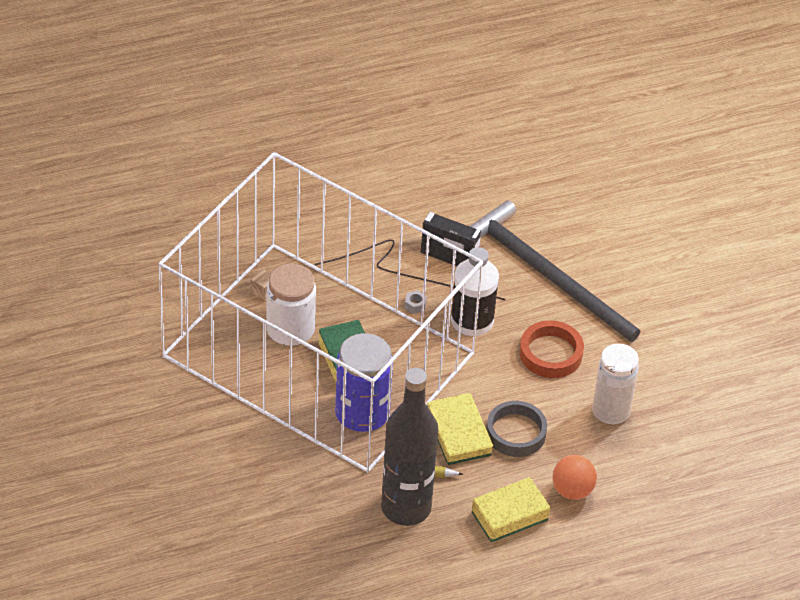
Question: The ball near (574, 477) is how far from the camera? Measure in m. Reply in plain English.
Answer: Approximately 3.77 m.

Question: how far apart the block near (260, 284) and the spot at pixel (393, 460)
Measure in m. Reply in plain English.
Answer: Roughly 0.50 m.

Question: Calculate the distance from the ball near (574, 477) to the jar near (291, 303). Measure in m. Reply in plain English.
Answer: I get 0.52 m.

